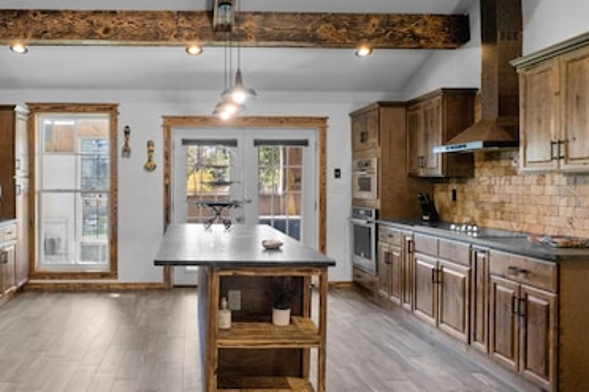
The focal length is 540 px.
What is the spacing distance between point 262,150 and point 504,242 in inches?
141

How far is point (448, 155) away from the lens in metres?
5.45

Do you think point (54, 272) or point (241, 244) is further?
point (54, 272)

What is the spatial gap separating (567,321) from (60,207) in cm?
552

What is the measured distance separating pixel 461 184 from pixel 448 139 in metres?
0.57

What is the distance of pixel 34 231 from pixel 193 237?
3.50 metres

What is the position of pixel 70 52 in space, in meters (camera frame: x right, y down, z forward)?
(-2.43, -1.55, 5.57)

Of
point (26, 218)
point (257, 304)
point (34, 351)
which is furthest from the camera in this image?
point (26, 218)

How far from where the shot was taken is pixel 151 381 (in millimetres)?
3403

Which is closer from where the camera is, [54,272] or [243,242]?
[243,242]

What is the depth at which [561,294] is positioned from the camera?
3275mm

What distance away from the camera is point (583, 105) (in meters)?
3.56

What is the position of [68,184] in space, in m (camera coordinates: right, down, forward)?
(-2.85, -0.15, 6.46)

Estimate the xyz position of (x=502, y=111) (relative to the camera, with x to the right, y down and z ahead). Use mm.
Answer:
(1655, -682, 4681)

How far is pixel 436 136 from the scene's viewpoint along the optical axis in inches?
219

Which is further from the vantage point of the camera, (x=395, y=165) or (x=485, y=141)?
(x=395, y=165)

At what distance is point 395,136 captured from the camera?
6.15m

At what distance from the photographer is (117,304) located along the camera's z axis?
220 inches

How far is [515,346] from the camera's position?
11.8ft

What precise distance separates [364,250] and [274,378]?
344cm

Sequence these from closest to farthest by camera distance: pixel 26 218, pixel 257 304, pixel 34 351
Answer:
pixel 257 304, pixel 34 351, pixel 26 218

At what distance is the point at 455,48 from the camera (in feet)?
18.4

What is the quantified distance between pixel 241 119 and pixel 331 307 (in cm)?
256
